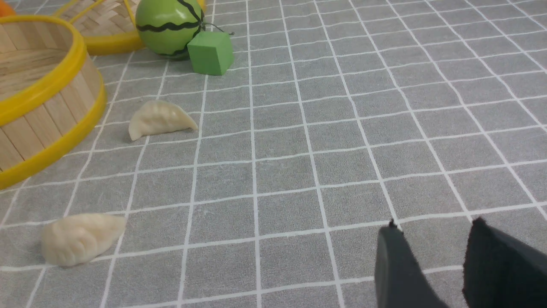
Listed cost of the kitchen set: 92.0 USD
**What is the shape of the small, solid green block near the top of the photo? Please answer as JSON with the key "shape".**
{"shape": "cube"}

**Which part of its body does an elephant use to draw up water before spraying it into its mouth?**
Its trunk

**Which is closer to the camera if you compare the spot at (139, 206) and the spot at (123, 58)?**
spot at (139, 206)

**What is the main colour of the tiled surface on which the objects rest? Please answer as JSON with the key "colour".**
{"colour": "grey"}

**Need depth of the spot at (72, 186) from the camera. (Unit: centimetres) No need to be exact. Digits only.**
32

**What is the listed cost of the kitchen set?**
92.0 USD

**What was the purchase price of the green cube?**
The photo cannot tell.

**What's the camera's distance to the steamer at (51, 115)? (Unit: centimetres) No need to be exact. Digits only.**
33

